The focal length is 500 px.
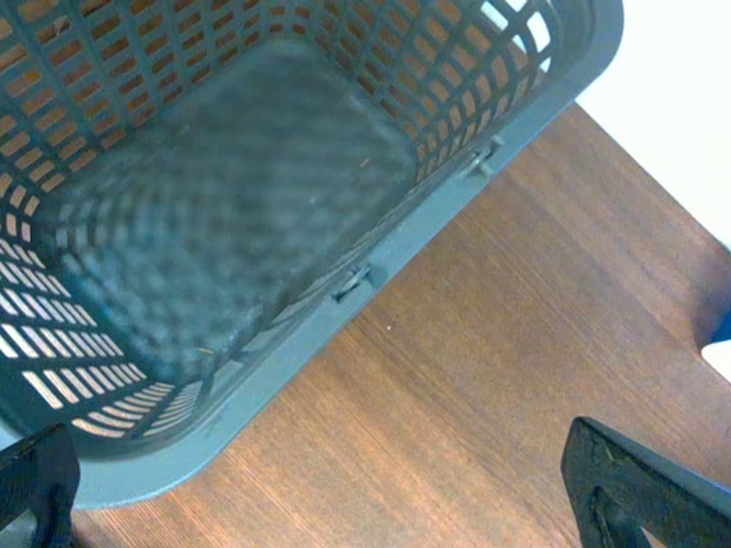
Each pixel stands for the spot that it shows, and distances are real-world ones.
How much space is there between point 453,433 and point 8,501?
1.622ft

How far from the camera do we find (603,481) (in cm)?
8.5

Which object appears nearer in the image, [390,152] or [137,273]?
[137,273]

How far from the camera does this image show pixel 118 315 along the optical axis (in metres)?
0.452

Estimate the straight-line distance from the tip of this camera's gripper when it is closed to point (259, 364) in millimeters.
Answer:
134

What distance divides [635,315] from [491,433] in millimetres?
232

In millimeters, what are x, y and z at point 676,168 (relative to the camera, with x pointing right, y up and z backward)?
(378, 129, -633)

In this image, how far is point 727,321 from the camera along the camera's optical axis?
62.1cm

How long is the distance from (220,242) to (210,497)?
0.808ft

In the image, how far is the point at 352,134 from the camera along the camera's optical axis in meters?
0.547

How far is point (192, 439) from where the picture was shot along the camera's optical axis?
0.211m

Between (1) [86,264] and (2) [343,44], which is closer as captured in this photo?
(1) [86,264]

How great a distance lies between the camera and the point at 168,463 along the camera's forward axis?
0.677ft

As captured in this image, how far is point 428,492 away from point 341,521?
93 mm

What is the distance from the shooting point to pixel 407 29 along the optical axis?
0.453m

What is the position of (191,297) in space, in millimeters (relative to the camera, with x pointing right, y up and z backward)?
(-171, -23, -471)

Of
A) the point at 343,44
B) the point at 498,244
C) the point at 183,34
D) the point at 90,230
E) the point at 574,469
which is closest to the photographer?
the point at 574,469

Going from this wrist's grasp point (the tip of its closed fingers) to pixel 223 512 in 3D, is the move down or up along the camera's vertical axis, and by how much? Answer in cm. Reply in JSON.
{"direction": "down", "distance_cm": 19.3}

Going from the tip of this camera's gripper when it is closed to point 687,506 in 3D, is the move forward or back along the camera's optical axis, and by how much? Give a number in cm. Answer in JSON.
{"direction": "back", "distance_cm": 2.6}

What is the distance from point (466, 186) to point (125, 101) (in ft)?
1.123

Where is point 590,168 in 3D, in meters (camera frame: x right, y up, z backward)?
(0.279, 0.132, -0.641)

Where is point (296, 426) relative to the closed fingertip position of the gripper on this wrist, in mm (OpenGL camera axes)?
(-61, -119, -395)

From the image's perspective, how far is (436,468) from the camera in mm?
513

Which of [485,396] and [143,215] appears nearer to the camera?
[143,215]

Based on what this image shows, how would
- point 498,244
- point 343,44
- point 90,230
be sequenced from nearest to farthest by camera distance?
point 90,230 → point 343,44 → point 498,244

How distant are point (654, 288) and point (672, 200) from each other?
0.124 metres

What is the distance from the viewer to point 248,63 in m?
0.536
